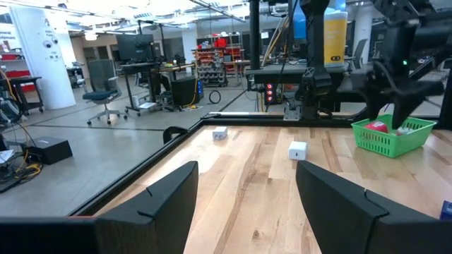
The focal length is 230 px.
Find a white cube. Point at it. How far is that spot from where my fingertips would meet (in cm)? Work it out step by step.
Where the fingertips would meet: at (249, 169), depth: about 11.0 cm
White cube: at (299, 147), depth: about 52.1 cm
Forward = object depth - fingertip depth = 52.1 - 11.0 = 41.1 cm
Right of the fingertips: about 15.2 cm
Down from the fingertips: about 2.2 cm
Straight-line distance = sqrt(forward^2 + right^2 + down^2) = sqrt(41.1^2 + 15.2^2 + 2.2^2) = 43.9 cm
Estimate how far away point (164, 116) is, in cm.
425.4
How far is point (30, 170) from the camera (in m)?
2.523
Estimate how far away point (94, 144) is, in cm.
313.4
